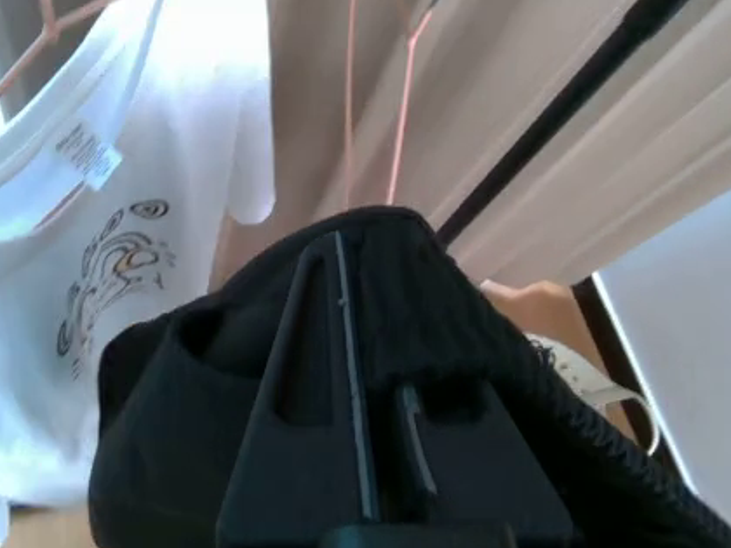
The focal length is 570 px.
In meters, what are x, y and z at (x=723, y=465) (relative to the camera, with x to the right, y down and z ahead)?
(0.857, 0.461, 1.419)

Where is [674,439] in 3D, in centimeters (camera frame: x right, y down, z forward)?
(80.1, 43.1, 153.0)

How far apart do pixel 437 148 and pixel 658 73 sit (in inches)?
11.85

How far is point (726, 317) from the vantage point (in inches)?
54.15

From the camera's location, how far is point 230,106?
487 mm

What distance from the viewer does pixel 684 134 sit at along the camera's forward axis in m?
1.008

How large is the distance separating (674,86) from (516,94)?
0.261m

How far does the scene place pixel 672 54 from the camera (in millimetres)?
745

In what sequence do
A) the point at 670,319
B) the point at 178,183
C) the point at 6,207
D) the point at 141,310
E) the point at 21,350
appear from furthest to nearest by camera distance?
the point at 670,319
the point at 141,310
the point at 178,183
the point at 21,350
the point at 6,207

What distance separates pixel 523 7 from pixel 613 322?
124.6 cm

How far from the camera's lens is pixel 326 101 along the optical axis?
0.683 metres

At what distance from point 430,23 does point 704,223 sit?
1103 millimetres

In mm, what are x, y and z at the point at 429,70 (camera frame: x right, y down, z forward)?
(76, -243, 687)

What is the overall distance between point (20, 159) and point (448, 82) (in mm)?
573

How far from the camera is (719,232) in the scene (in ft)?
4.503

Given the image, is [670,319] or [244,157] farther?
[670,319]

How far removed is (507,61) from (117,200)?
1.604ft

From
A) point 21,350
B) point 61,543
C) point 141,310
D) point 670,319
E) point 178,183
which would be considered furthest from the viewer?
point 670,319

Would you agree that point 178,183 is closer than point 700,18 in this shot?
Yes

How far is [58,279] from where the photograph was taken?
39.6cm

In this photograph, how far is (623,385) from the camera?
165.4cm

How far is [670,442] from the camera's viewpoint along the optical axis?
154.1cm

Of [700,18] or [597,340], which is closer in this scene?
[700,18]
